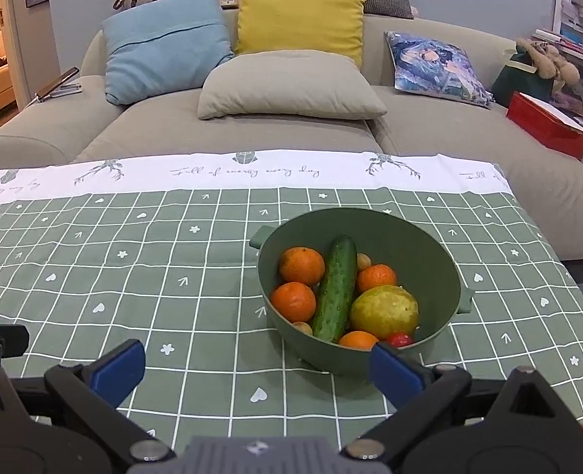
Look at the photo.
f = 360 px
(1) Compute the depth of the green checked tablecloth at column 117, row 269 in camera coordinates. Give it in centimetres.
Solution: about 43.9 centimetres
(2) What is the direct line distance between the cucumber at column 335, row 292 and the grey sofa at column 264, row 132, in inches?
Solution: about 20.8 inches
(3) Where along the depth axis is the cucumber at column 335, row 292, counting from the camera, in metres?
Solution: about 0.364 metres
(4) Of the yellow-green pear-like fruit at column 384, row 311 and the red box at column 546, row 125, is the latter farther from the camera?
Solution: yep
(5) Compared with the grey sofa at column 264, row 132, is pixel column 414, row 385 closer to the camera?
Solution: yep
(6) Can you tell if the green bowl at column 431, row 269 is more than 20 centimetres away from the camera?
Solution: yep
